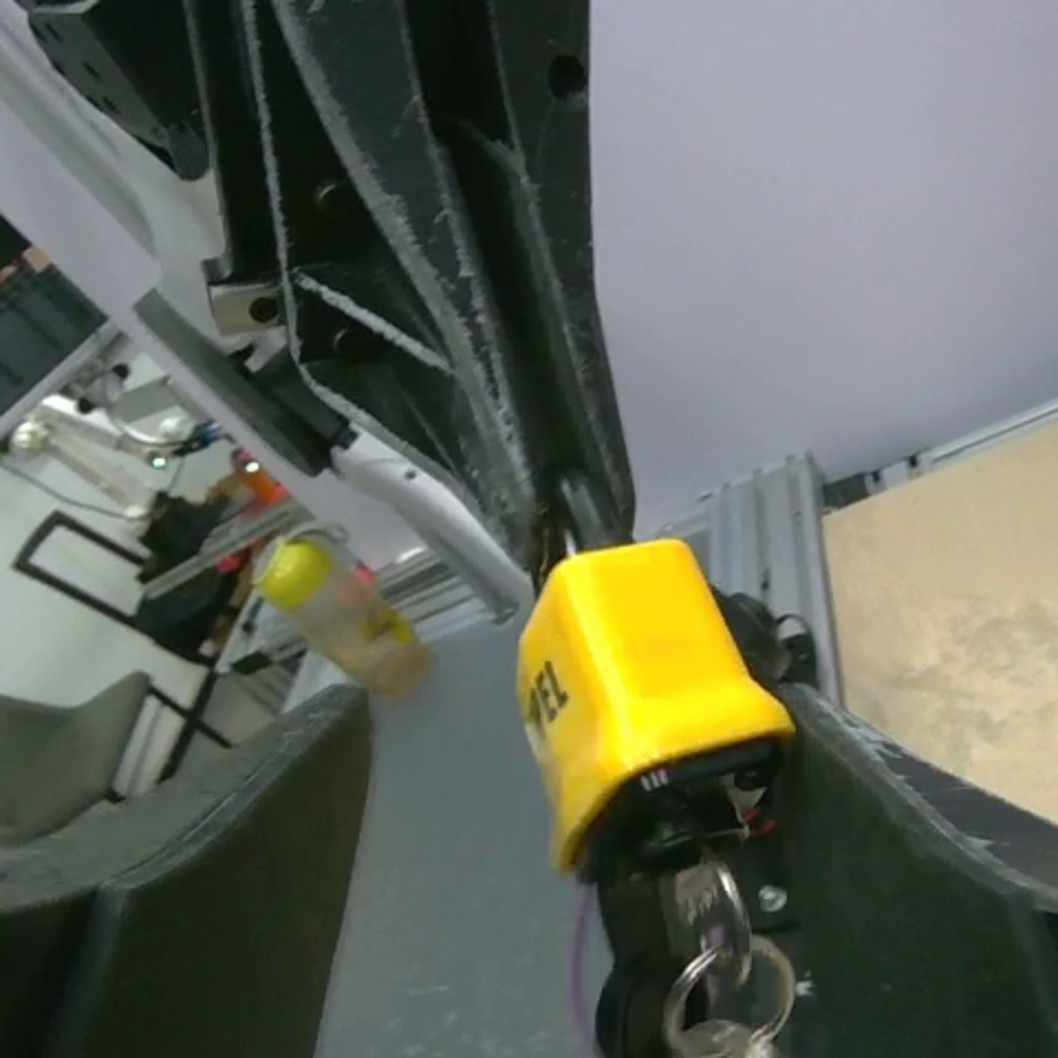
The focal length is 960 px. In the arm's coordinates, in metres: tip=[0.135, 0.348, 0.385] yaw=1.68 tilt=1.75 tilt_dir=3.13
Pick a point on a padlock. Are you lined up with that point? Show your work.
Padlock: pixel (635, 673)
Spot straight below the gripper: below the image
Error right in the image: about 0.018 m
Error up in the image: about -0.015 m (measured parallel to the ground, though from here the point appears above the landing spot)
Image right, in the arm's axes = (cos(yaw), sin(yaw)) = (cos(1.68), sin(1.68)) = (-0.109, 0.994)
Image up, in the arm's axes = (-sin(yaw), cos(yaw)) = (-0.994, -0.109)
Move = error right * image right + error up * image up = 0.018 * (-0.109, 0.994) + (-0.015) * (-0.994, -0.109) = (0.013, 0.020) m
Target = tip + move = (0.135, 0.348) + (0.013, 0.020) = (0.148, 0.368) m
Length of the move = sqrt(0.013^2 + 0.020^2) = 0.024 m
Lined up (within 0.02 m)? 0.024 >= 0.02, so no
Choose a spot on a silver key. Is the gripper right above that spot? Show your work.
Silver key: pixel (704, 909)
Spot straight below the gripper: below the image
Error right in the image: about 0.010 m
Error up in the image: about -0.029 m (measured parallel to the ground, though from here the point appears above the landing spot)
Image right, in the arm's axes = (cos(yaw), sin(yaw)) = (cos(1.68), sin(1.68)) = (-0.109, 0.994)
Image up, in the arm's axes = (-sin(yaw), cos(yaw)) = (-0.994, -0.109)
Move = error right * image right + error up * image up = 0.010 * (-0.109, 0.994) + (-0.029) * (-0.994, -0.109) = (0.028, 0.013) m
Target = tip + move = (0.135, 0.348) + (0.028, 0.013) = (0.163, 0.361) m
Length of the move = sqrt(0.028^2 + 0.013^2) = 0.031 m
Lined up (within 0.02 m)? 0.031 >= 0.02, so no
